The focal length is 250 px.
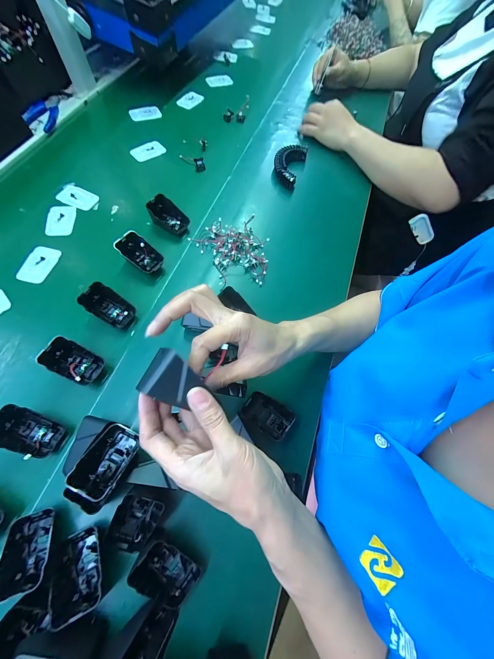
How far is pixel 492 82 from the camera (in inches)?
17.85

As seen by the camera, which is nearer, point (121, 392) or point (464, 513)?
point (464, 513)

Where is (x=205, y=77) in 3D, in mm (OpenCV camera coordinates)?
(-114, -699, 738)

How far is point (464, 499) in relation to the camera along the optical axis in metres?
0.117

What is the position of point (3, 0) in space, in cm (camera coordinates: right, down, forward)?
(-47.5, -64.1, 54.6)

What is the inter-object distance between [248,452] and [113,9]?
37.17 inches

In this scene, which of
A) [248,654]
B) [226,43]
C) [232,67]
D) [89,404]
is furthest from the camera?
[226,43]

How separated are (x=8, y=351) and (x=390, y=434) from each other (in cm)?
49.4

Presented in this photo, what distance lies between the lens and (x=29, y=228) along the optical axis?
1.593 ft

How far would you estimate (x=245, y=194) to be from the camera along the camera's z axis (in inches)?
21.08

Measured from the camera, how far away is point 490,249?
0.187m

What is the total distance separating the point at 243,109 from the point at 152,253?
0.496 meters

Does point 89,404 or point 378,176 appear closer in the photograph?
point 89,404

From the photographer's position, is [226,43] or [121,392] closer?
[121,392]

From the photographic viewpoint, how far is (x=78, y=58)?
0.643m

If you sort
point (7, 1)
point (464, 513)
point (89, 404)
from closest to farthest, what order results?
point (464, 513) < point (89, 404) < point (7, 1)

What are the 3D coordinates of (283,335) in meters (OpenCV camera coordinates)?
(0.038, 0.008, 0.252)

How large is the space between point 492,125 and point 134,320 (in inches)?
27.55

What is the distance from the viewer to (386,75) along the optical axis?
783mm

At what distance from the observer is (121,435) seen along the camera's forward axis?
30.2 centimetres

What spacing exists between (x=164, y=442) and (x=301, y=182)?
0.585 meters

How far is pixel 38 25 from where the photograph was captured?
58.1 centimetres

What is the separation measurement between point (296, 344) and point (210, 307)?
0.098 m
